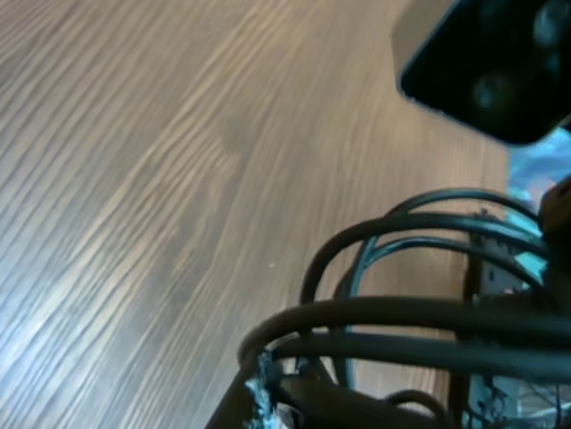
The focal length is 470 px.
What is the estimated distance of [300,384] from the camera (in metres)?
0.08

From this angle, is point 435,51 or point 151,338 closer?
point 435,51

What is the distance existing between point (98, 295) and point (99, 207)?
0.07 metres

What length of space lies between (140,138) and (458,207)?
39.3cm

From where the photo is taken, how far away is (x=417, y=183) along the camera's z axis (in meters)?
0.56

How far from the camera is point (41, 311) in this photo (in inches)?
12.10

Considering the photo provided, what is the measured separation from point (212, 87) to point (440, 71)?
367 millimetres

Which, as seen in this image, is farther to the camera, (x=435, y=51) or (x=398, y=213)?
(x=398, y=213)

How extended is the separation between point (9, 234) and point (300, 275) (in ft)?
0.75

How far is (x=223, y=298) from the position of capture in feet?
1.24

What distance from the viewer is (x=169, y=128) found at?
407 mm

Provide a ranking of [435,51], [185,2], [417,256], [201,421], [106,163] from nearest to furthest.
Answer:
[435,51] < [201,421] < [106,163] < [185,2] < [417,256]

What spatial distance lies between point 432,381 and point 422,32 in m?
0.42

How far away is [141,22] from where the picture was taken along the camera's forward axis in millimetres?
432

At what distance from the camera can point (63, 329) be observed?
311mm

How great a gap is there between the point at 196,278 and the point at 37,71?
0.20 m

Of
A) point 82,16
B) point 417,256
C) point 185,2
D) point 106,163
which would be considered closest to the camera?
point 106,163

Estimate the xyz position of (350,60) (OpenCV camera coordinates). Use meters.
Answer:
(0.080, -0.189, 0.575)

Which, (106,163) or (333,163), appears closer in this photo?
(106,163)

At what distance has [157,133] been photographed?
400 mm

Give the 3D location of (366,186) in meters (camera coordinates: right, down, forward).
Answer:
(0.088, -0.030, 0.511)

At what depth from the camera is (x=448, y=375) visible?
0.47 meters

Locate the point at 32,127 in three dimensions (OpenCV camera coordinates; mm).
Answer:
(-186, -64, 347)
